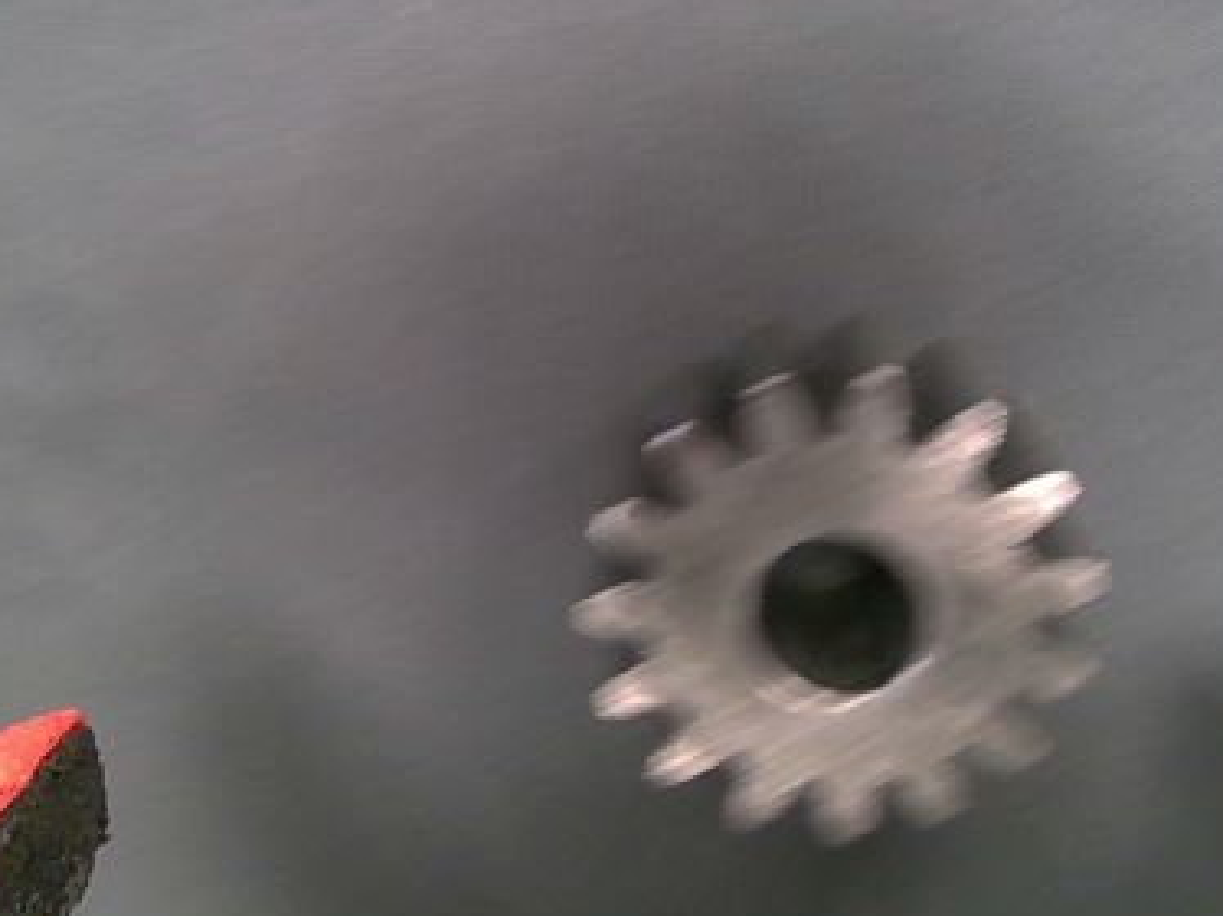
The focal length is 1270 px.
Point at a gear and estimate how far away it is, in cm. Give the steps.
Pixel: (838, 606)
Endpoints: (786, 378), (890, 796)
Apparent size = sqrt((890 - 786)**2 + (796 - 378)**2) = 431 px
Physical size ~ 3.8 cm
Distance = focal length * physical size / apparent size = 1270 * 3.8 / 431 = 11.2 cm
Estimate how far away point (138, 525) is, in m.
0.137
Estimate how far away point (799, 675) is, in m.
0.113
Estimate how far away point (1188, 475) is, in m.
0.120
